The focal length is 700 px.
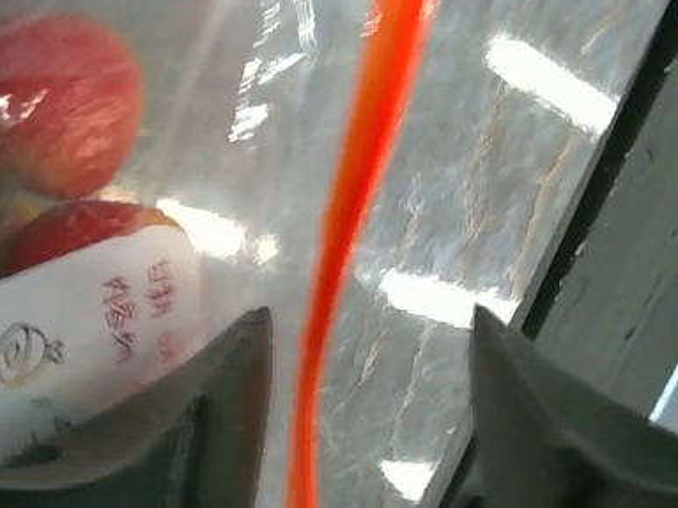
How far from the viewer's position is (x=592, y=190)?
306mm

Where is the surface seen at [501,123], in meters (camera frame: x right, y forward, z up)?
(0.064, 0.270, 0.052)

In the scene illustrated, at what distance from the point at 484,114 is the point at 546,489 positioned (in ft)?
0.662

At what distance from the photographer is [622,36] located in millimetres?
282

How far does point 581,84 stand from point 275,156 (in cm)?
13.6

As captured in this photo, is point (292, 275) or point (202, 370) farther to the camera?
point (292, 275)

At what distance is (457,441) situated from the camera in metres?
0.324

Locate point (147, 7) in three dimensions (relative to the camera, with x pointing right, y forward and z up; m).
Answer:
(-0.054, 0.198, 0.070)

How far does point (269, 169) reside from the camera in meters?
0.233

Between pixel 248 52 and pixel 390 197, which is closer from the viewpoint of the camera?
pixel 248 52

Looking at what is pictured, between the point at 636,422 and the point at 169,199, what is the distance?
16.5 cm

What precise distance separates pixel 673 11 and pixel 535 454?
273 millimetres

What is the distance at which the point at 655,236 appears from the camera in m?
0.335

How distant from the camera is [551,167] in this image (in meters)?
0.289

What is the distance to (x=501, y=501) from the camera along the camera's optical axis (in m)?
0.112

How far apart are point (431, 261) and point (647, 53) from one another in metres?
0.134

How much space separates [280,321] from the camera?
0.839ft

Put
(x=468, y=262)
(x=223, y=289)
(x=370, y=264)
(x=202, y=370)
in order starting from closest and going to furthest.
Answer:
(x=202, y=370), (x=223, y=289), (x=370, y=264), (x=468, y=262)

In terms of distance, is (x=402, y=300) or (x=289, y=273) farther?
(x=402, y=300)

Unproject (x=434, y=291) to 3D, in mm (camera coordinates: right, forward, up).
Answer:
(39, 284, -15)

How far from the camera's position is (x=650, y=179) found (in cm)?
31.9

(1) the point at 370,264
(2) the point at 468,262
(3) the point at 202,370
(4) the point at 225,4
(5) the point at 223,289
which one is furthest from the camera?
(2) the point at 468,262

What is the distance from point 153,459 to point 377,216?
0.189 metres
